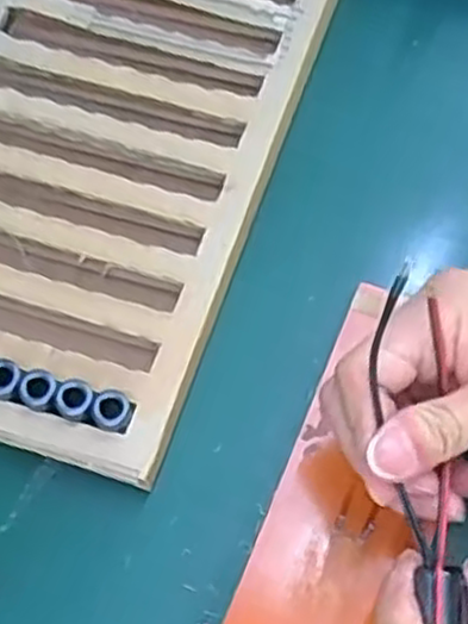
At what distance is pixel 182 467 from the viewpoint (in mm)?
396

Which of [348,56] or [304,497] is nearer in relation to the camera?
[304,497]

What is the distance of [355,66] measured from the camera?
47.5cm

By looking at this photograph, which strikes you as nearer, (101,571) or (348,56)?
(101,571)

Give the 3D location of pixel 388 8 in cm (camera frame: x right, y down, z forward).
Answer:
(8.4, -16.2, 49.5)

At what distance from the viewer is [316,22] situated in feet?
1.55

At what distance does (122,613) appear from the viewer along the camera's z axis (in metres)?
0.37

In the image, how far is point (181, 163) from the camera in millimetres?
441

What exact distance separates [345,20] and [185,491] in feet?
0.88

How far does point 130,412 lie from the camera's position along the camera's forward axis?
0.39 meters

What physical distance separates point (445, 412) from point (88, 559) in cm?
17.7

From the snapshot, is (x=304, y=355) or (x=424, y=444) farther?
(x=304, y=355)

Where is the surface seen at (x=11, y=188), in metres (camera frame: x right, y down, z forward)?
(-0.111, -0.060, 0.440)

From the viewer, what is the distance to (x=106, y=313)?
408 millimetres

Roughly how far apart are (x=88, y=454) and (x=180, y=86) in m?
0.20

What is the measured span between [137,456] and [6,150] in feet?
0.56

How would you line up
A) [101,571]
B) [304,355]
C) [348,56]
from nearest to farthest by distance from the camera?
[101,571]
[304,355]
[348,56]

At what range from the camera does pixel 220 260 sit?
41.8 cm

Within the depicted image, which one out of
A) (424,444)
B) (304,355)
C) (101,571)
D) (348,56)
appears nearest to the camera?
(424,444)

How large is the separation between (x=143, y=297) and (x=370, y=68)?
174 millimetres

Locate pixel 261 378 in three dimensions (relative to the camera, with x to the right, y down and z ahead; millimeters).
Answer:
(13, 32, 414)

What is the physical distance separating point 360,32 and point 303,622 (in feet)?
1.01

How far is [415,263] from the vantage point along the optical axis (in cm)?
44.4
